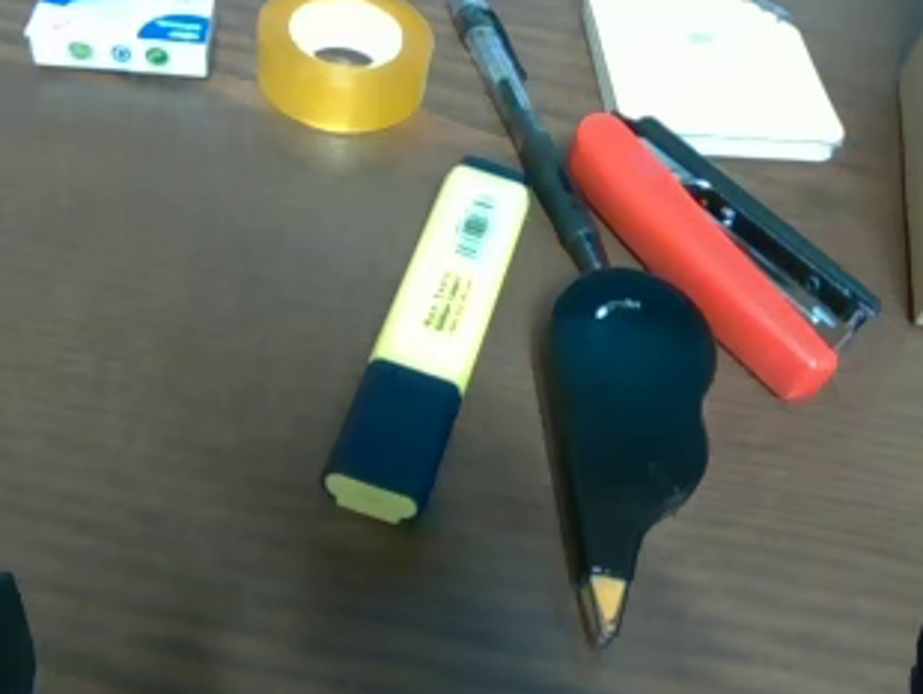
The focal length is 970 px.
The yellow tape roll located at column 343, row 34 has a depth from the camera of 31.1 centimetres.
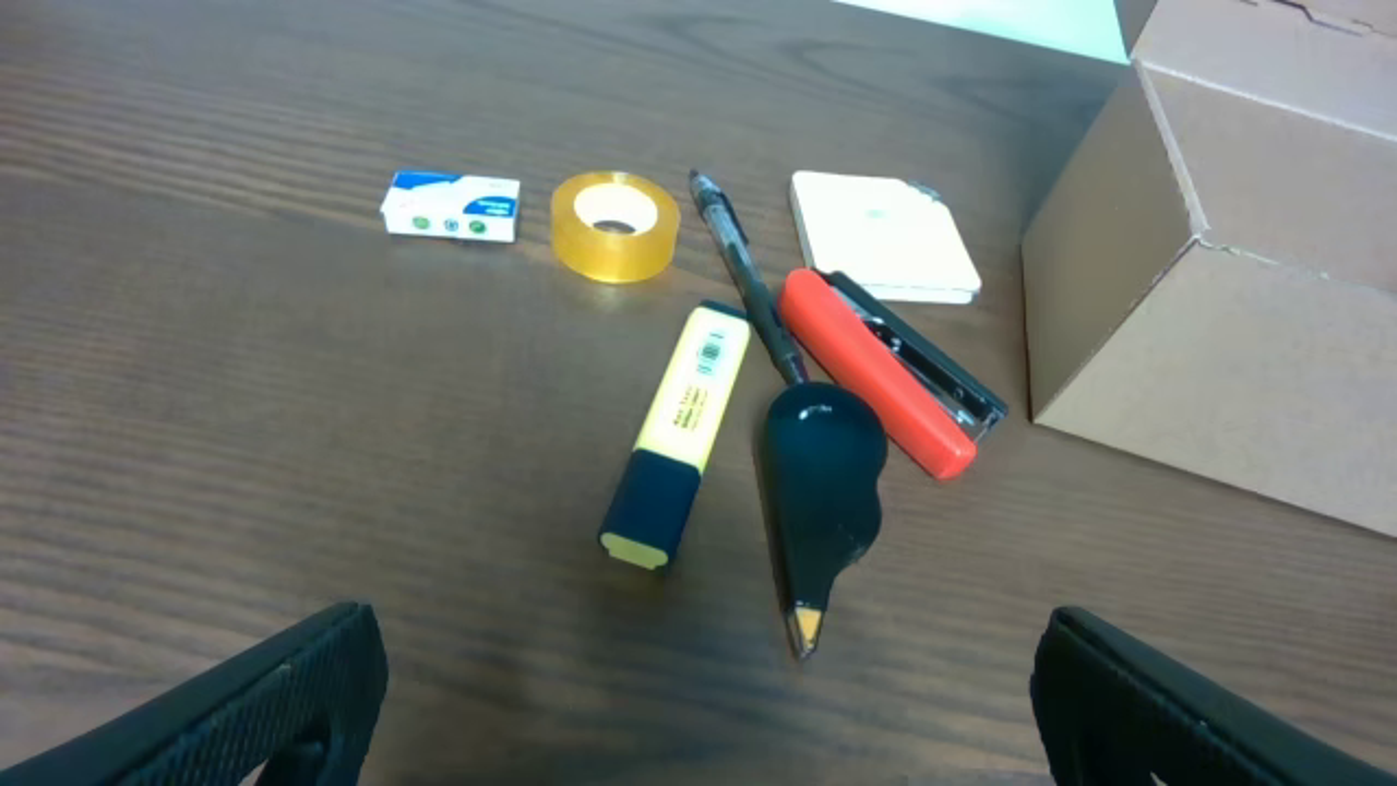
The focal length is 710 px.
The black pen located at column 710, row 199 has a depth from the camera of 33.6 centimetres.
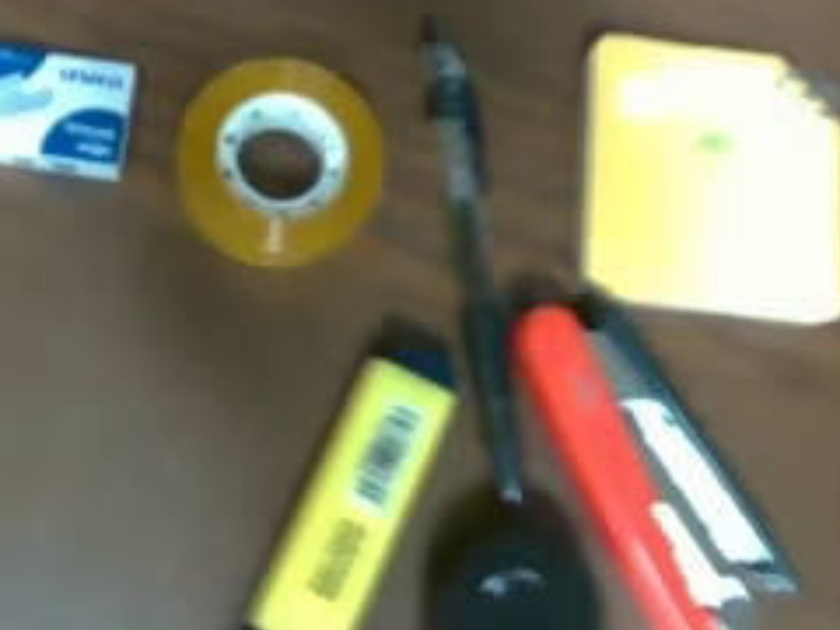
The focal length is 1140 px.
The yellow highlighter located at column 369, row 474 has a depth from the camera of 29.4 centimetres.
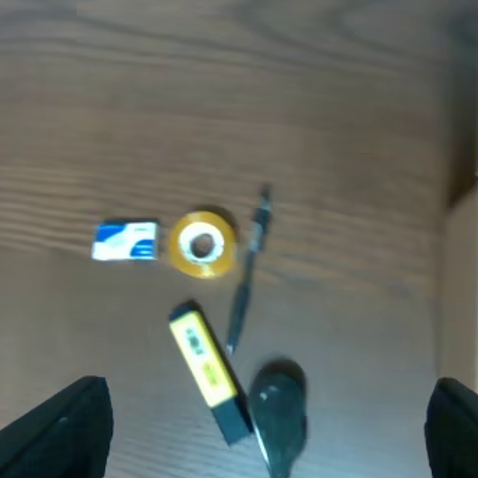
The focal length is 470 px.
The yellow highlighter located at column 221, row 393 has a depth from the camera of 37.2 centimetres.
